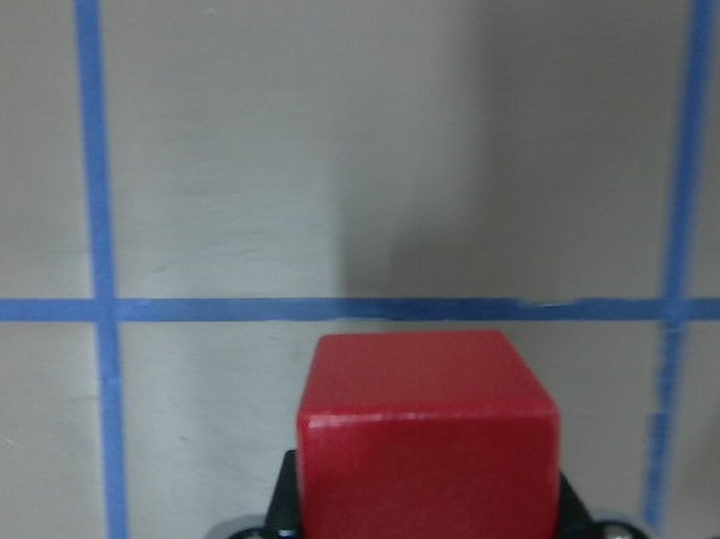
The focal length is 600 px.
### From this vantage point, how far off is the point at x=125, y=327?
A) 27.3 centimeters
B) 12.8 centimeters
A) 27.3 centimeters

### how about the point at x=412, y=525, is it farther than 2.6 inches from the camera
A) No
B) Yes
B) Yes

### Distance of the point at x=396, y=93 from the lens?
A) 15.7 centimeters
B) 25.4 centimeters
B) 25.4 centimeters

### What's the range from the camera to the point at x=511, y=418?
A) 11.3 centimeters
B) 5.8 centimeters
A) 11.3 centimeters

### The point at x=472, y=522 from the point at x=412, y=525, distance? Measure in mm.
11 millimeters

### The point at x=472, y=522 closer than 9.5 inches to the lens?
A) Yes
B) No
A) Yes

